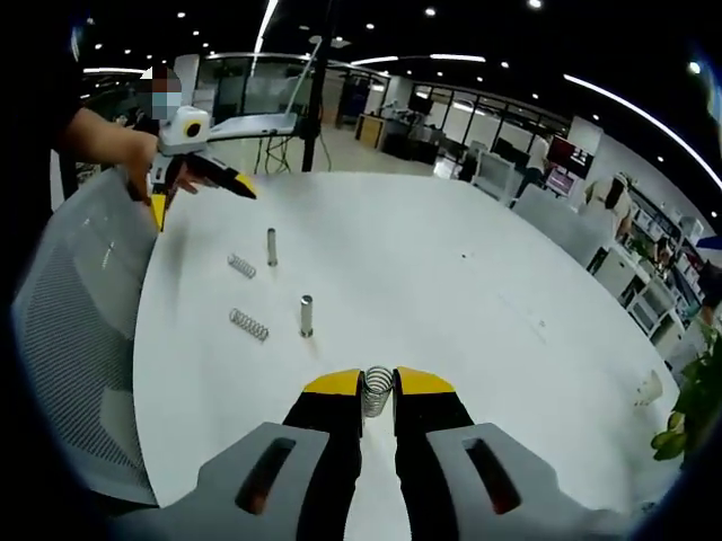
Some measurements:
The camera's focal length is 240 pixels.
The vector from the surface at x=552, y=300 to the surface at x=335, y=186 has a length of 63.0 centimeters.
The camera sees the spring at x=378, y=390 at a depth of 11.2 centimeters.
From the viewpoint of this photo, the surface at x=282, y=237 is 39.6 centimeters away.
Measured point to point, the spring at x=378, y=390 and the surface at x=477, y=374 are 20.8 centimeters apart.
